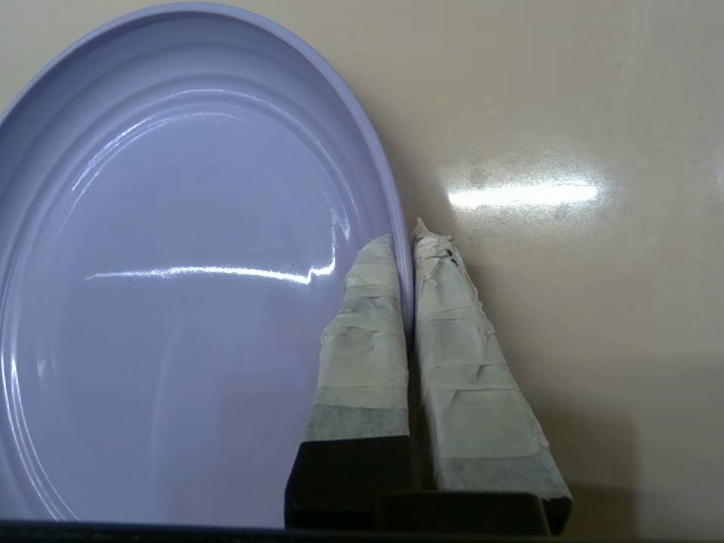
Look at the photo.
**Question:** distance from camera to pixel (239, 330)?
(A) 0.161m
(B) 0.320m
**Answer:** A

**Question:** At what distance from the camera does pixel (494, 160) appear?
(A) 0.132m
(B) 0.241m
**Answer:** A

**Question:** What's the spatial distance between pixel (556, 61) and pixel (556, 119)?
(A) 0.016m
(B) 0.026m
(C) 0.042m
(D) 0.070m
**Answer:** A

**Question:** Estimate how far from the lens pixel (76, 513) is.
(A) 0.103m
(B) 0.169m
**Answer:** B

